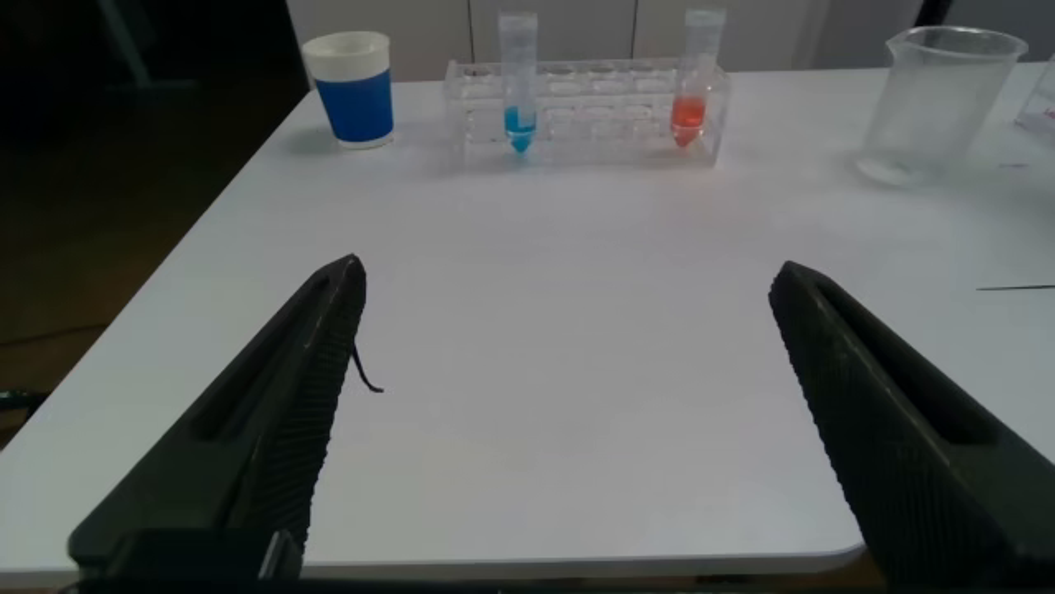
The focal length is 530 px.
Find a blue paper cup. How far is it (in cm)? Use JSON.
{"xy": [346, 56], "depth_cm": 45.6}
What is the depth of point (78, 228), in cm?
188.9
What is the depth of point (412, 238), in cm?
40.2
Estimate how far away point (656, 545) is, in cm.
22.2
